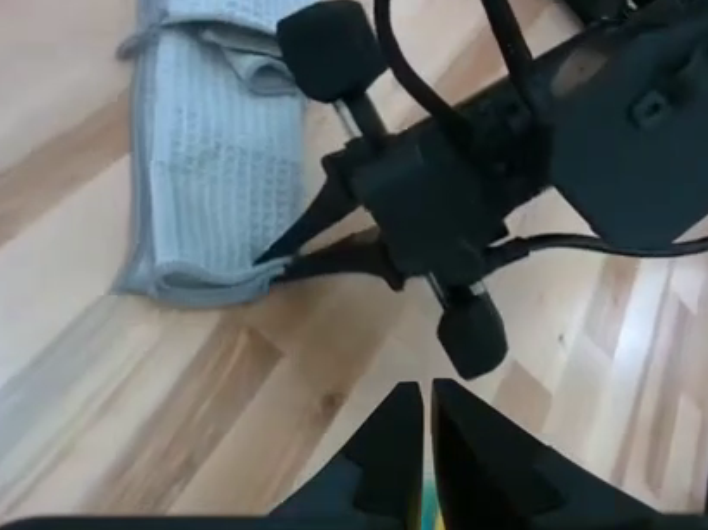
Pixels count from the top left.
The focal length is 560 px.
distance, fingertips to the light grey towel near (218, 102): 28.2 cm
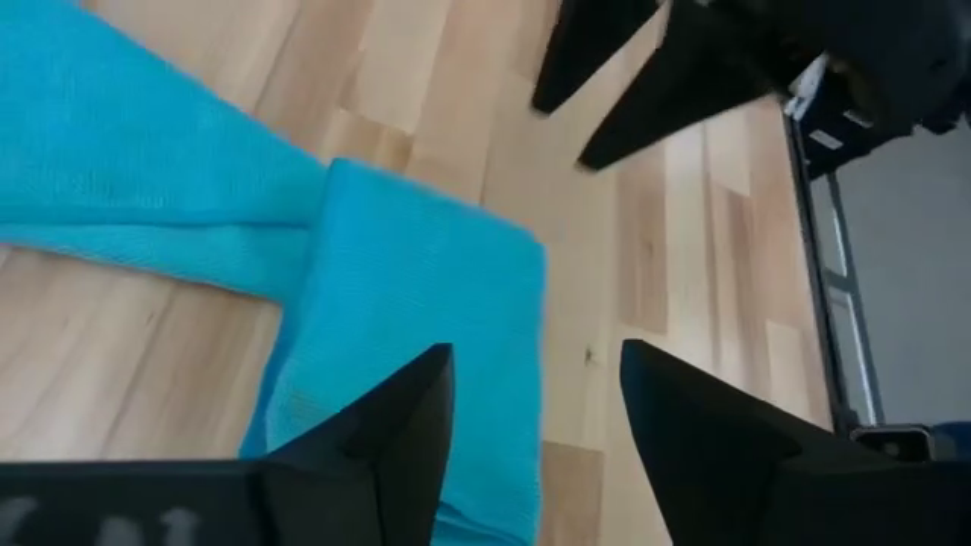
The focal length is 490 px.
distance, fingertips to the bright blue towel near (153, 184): 18.3 cm
